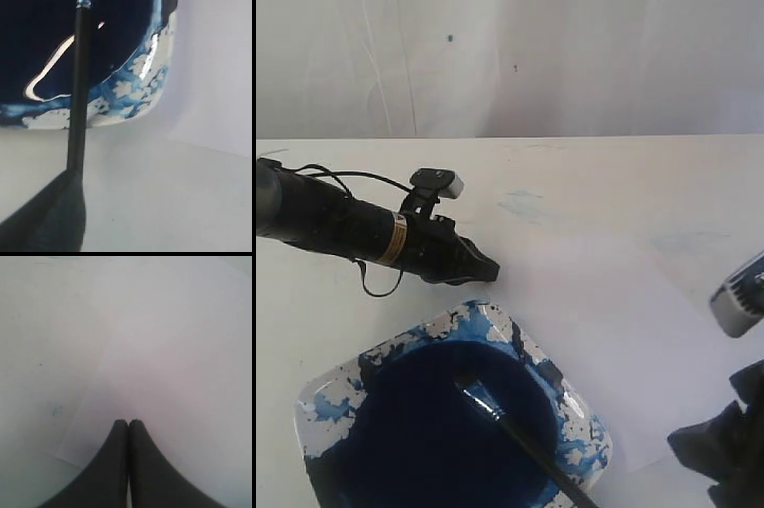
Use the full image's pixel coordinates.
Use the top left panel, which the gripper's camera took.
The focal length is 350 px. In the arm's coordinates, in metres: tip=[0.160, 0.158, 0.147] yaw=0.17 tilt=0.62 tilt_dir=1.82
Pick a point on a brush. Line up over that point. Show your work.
Brush: at (77, 64)
Going straight down, the gripper lands at: (175, 196)
Offset right in the picture ≈ -0.077 m
Offset up in the picture ≈ 0.097 m
Picture right, in the arm's axes = (cos(yaw), sin(yaw)) = (cos(0.17), sin(0.17)) = (0.986, 0.169)
Picture up, in the arm's axes = (-sin(yaw), cos(yaw)) = (-0.169, 0.986)
Move = offset right · picture right + offset up · picture up = -0.077 · (0.986, 0.169) + 0.097 · (-0.169, 0.986) = (-0.092, 0.083) m
Goal = tip + move = (0.160, 0.158) + (-0.092, 0.083) = (0.068, 0.241) m
Length of the move = √((-0.092)² + 0.083²) = 0.124 m
Lined up before the move (within 0.02 m)? 0.124 ≥ 0.02, so no
